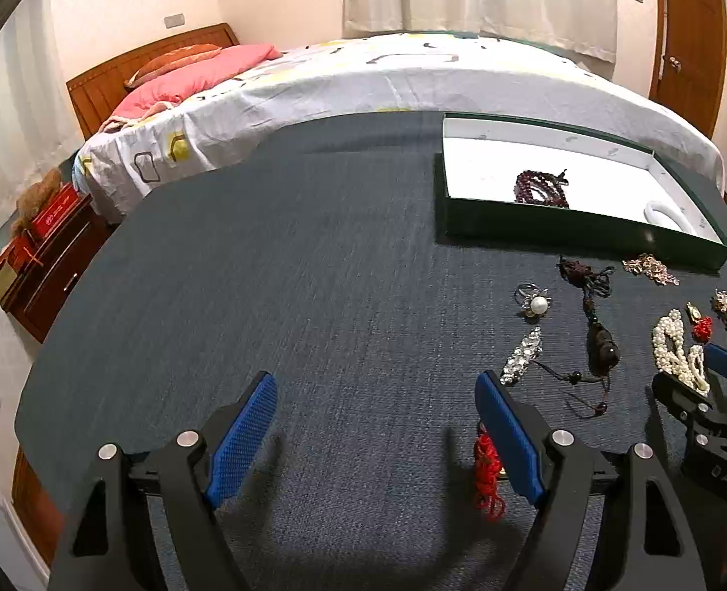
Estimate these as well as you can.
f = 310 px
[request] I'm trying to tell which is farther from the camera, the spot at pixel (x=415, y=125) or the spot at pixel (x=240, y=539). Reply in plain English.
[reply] Ranking the spot at pixel (x=415, y=125) and the spot at pixel (x=240, y=539) by depth, the farther comes out as the spot at pixel (x=415, y=125).
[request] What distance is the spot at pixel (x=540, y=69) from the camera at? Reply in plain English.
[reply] Along the camera's viewing axis, the spot at pixel (x=540, y=69) is 0.429m out.
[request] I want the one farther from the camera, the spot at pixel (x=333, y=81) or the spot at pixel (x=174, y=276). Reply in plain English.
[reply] Of the spot at pixel (x=333, y=81) and the spot at pixel (x=174, y=276), the more distant from the viewpoint is the spot at pixel (x=333, y=81).
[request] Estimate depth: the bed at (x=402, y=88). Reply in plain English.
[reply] From the lens, the bed at (x=402, y=88) is about 0.472m away.
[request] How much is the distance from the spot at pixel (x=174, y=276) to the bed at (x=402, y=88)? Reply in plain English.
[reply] The vector from the spot at pixel (x=174, y=276) to the bed at (x=402, y=88) has a length of 0.490m.
